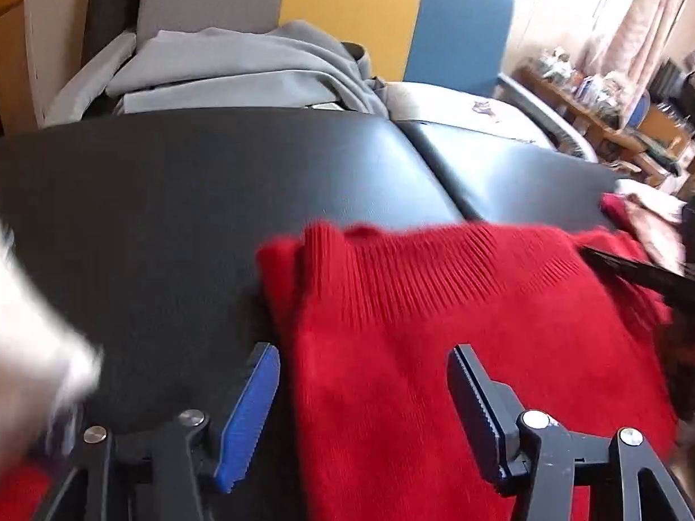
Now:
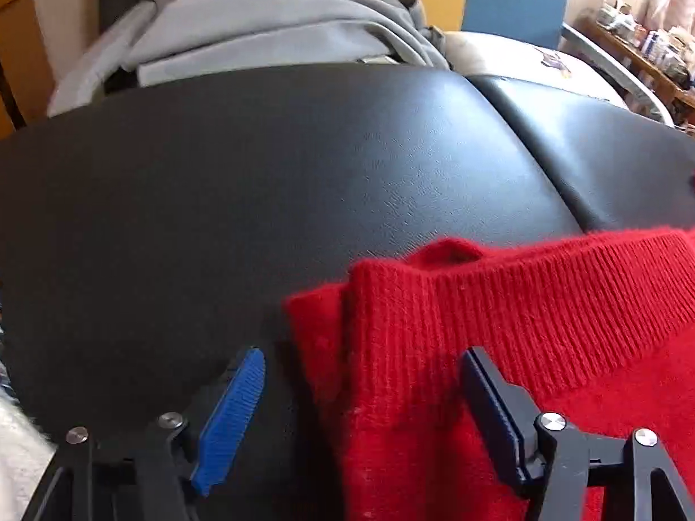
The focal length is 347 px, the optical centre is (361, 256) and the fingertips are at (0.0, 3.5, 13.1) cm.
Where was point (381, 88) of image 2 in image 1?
[323, 129]
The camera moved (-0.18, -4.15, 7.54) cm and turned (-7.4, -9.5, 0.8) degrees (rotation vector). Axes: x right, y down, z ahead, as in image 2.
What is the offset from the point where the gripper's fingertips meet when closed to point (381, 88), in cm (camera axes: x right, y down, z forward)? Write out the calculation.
Same point in image 1: (323, 129)
Lens distortion: too large to triangulate
Estimated depth ≈ 29.3 cm
Right of the camera ≈ 1.9 cm
Down from the camera ≈ -15.6 cm
Offset = (right, down, depth) - fingertips = (1.9, -15.6, 29.3) - (0.0, 3.5, 13.1) = (1.9, -19.1, 16.2) cm
If I closed now, would that point be between the fingertips? no
